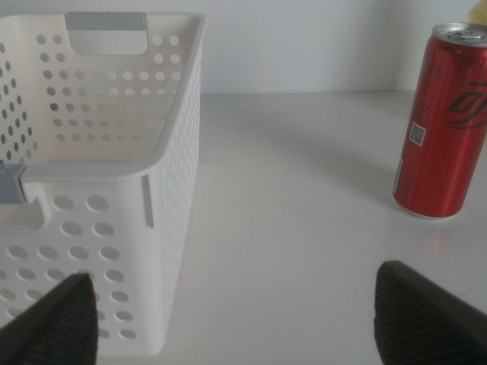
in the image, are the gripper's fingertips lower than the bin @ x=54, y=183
Yes.
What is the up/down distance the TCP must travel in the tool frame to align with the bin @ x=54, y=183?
Approximately 0.6 centimetres up.
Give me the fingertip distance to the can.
It measures 27.1 centimetres.
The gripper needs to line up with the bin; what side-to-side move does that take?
7.2 centimetres left.
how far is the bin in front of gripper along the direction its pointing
Something like 7.2 centimetres.
